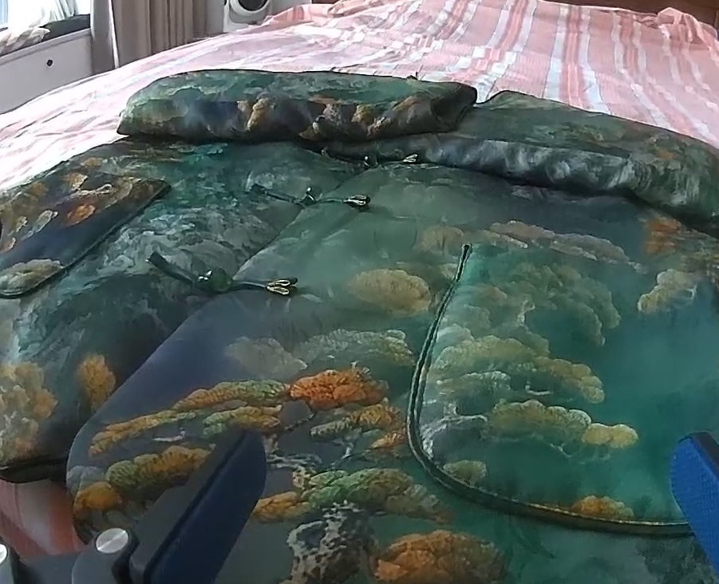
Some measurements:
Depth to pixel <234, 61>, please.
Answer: 36.7 in.
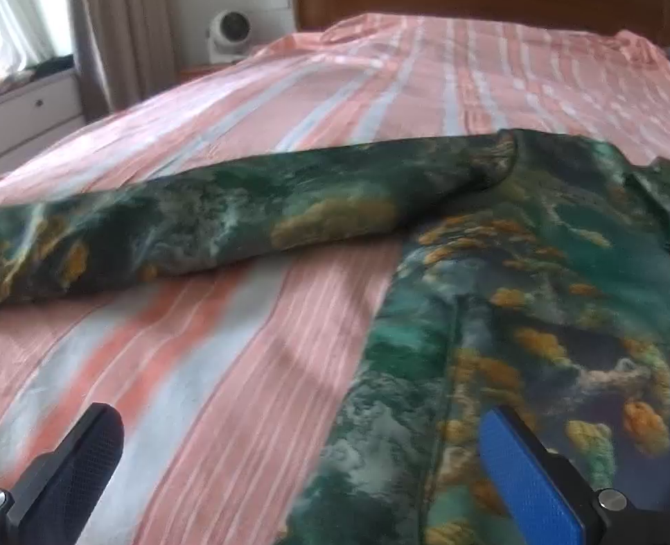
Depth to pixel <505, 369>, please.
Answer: 6.3 in.
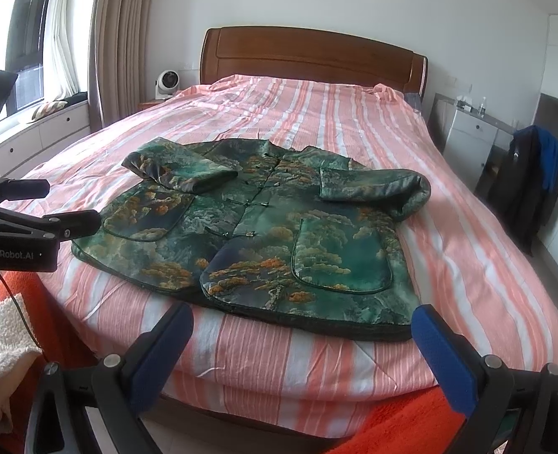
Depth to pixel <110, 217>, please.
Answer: 15.7 in.
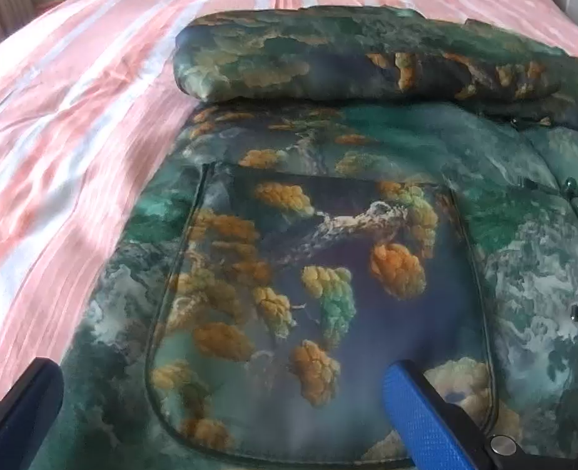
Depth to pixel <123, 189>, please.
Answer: 7.7 in.
